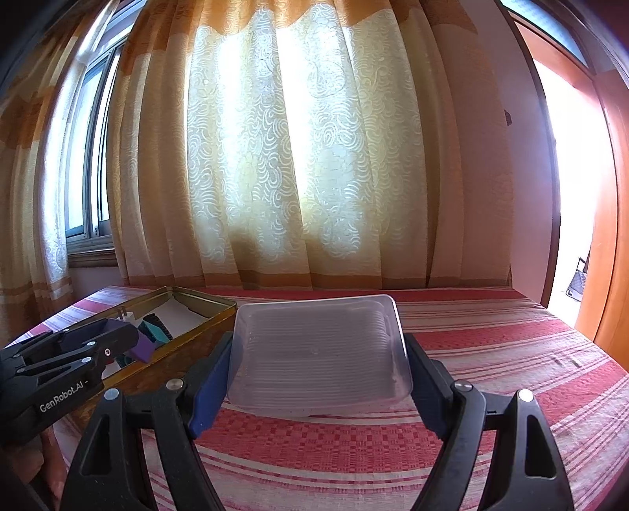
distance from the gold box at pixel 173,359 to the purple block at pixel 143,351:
0.08 m
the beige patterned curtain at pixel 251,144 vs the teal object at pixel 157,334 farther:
The beige patterned curtain
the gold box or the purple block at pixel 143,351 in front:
The purple block
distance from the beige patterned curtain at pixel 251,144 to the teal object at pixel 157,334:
0.40 m
